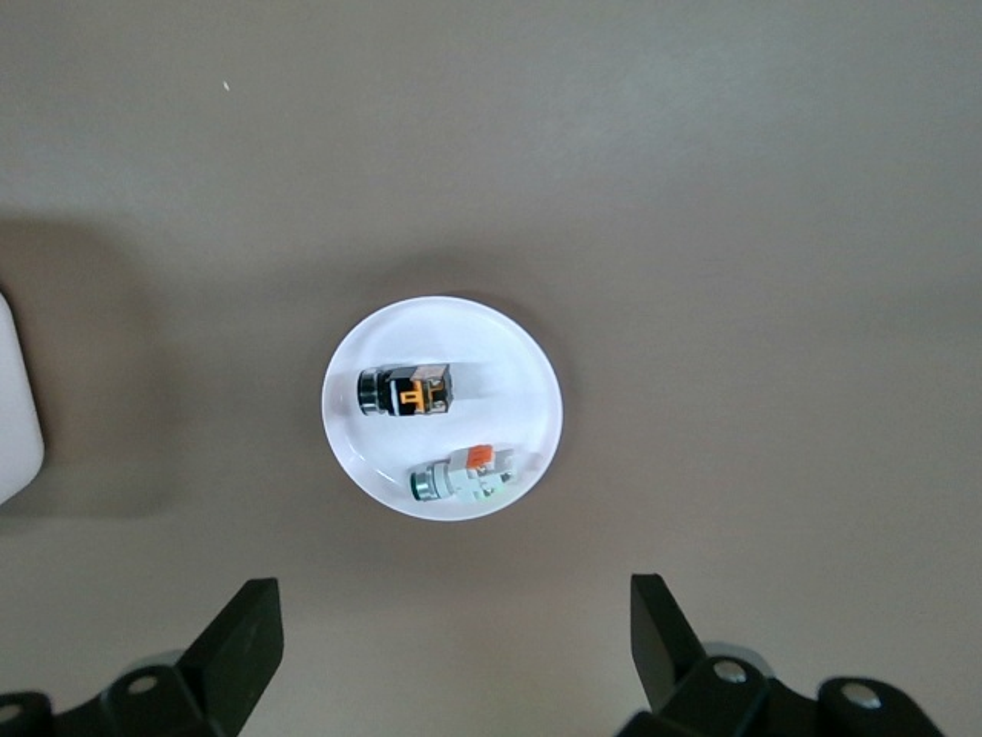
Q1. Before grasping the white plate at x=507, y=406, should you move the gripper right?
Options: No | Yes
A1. Yes

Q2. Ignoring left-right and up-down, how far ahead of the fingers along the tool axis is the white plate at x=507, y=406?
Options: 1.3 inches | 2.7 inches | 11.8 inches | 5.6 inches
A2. 11.8 inches

